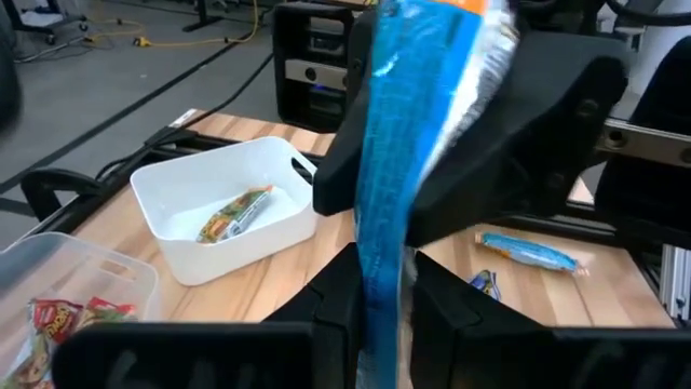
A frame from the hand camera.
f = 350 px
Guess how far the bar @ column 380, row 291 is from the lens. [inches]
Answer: 3.3 inches
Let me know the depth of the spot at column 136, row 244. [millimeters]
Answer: 423 millimeters
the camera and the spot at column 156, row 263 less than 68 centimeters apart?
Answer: yes
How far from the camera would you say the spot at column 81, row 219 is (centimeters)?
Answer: 43.9 centimeters
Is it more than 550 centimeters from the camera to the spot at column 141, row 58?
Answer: no
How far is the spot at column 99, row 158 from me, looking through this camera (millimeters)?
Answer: 2023 millimeters
